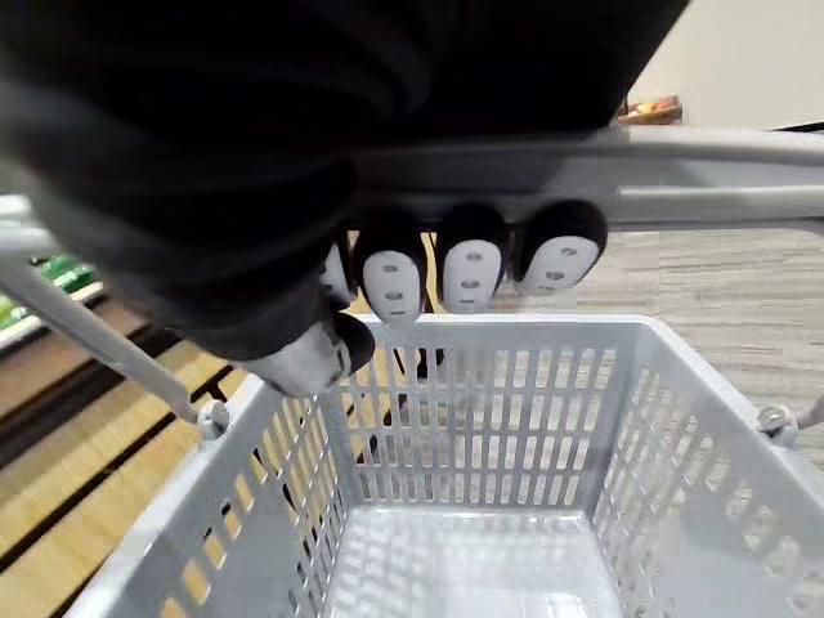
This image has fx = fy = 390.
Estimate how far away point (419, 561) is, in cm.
32.6
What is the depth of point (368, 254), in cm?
8.0
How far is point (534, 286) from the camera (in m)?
0.091
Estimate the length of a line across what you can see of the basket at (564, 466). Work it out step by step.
Physical size ~ 25.1 cm
Opposite edges: (180, 466), (811, 466)
Apparent size = 811 - 180 = 631 px
